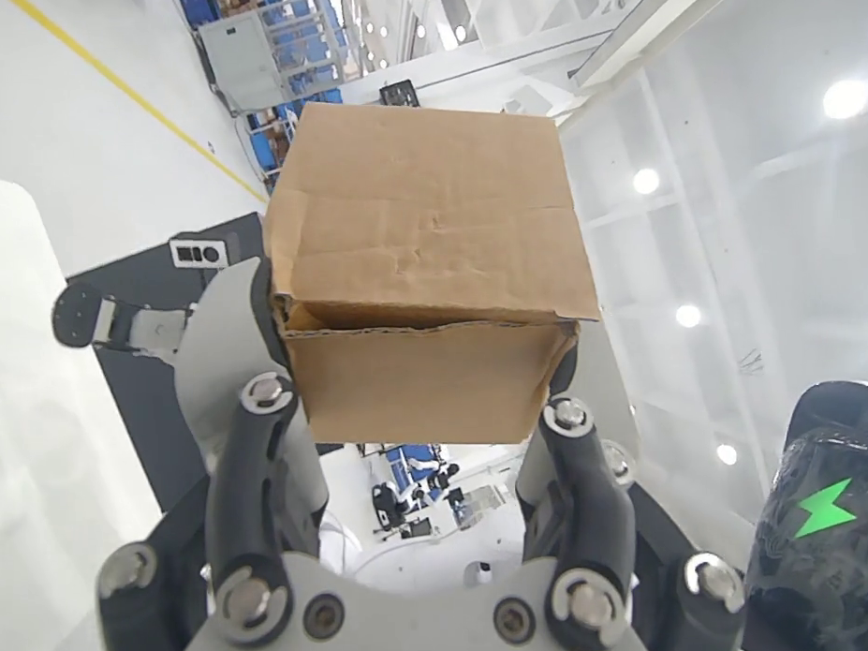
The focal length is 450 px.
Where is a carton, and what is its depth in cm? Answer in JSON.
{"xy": [423, 225], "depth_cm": 10.6}
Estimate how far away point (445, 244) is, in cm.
10.3
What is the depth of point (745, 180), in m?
5.838
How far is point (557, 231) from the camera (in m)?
0.108
